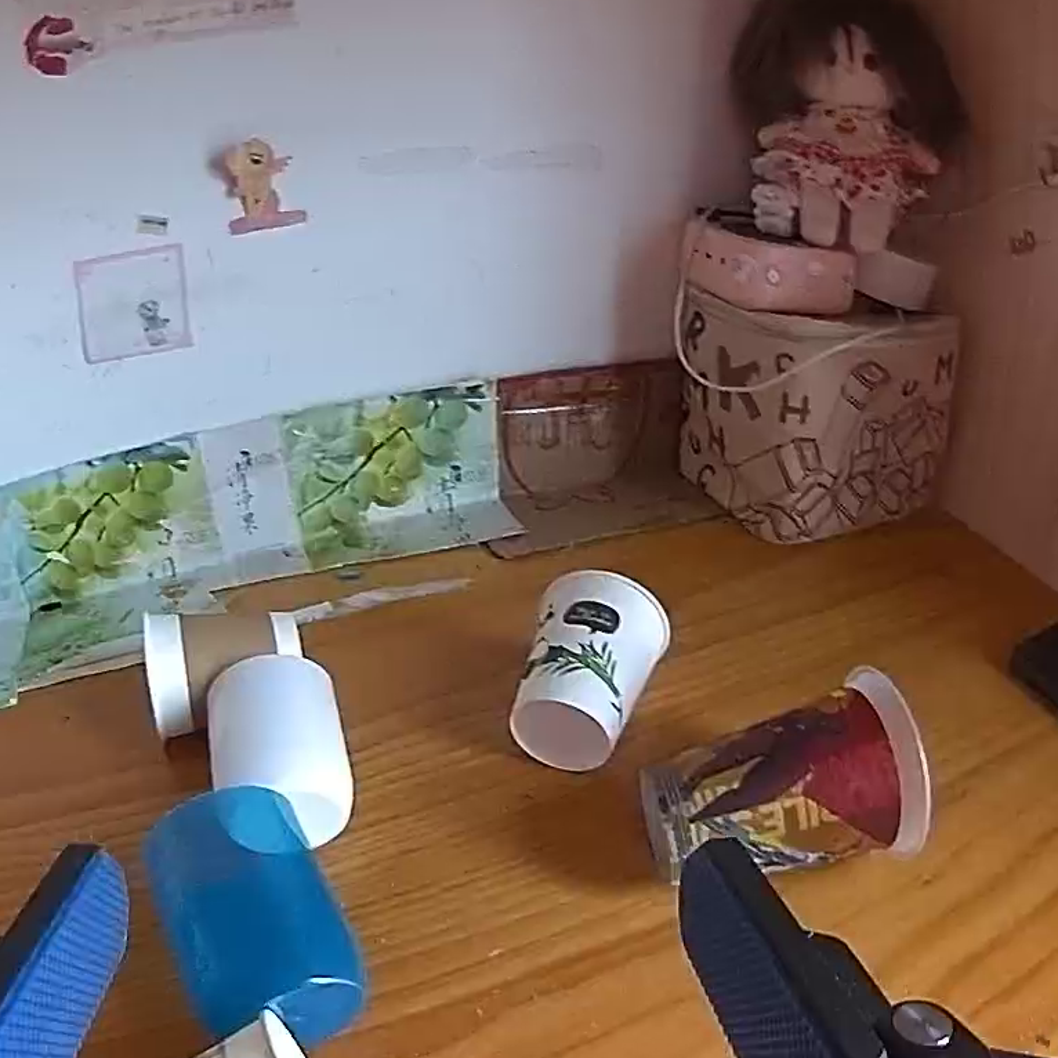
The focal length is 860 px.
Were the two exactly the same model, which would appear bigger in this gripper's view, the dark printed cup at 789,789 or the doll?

The dark printed cup.

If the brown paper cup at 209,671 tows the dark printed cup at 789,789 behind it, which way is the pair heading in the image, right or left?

Left.

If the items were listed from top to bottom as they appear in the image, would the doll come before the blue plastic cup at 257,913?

Yes.

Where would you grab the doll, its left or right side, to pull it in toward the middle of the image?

Left.

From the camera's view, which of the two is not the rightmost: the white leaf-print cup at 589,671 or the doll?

The white leaf-print cup.

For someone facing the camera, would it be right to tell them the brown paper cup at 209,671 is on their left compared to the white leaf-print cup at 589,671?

No.

